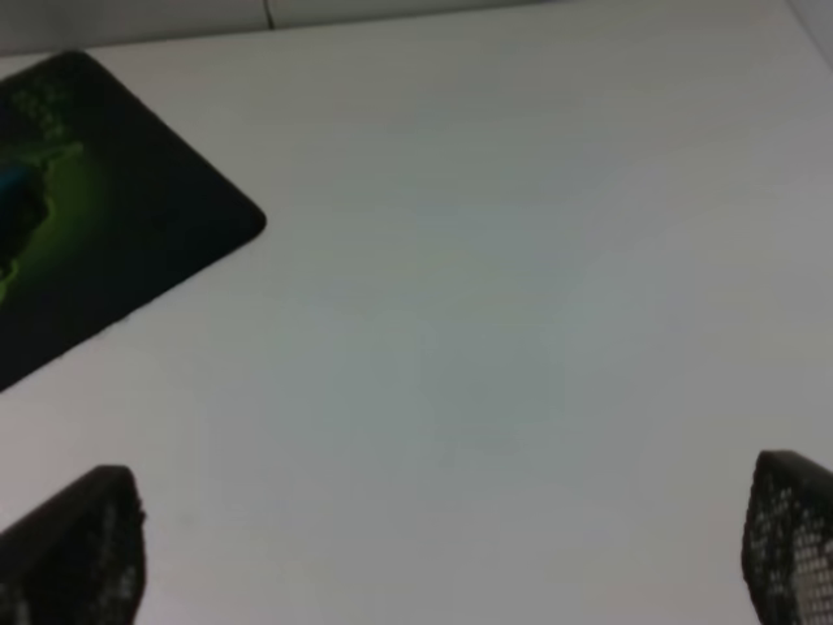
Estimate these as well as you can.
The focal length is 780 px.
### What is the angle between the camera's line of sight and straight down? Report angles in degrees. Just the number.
38

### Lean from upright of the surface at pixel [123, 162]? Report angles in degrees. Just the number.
89

